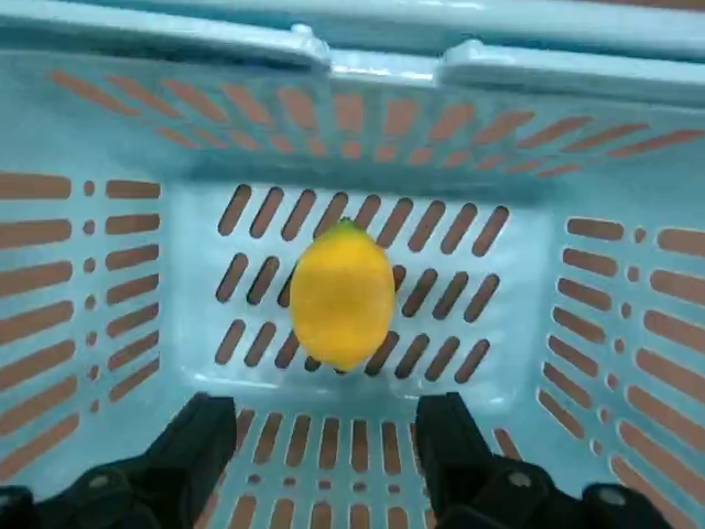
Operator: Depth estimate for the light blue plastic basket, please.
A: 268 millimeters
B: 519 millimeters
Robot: A
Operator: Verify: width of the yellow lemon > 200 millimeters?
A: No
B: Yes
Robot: A
